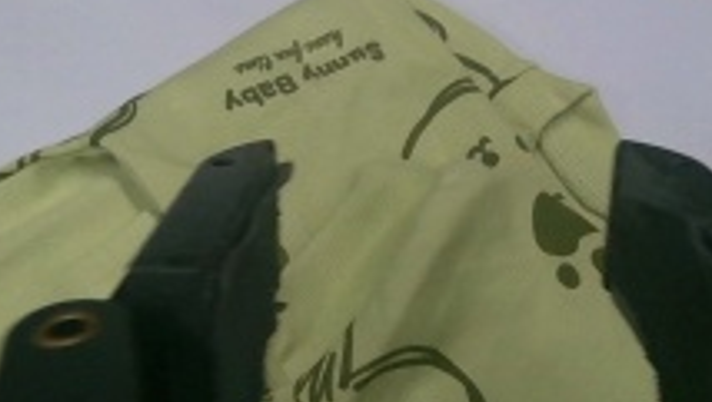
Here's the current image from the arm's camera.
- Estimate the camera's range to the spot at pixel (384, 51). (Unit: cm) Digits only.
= 21.5
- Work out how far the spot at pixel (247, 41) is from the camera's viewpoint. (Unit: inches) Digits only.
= 8.5
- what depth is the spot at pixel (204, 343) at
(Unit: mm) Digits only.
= 70
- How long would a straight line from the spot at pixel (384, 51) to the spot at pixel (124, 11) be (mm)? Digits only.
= 86
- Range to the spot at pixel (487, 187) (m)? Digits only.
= 0.184
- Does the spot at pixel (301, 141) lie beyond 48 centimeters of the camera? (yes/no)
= No
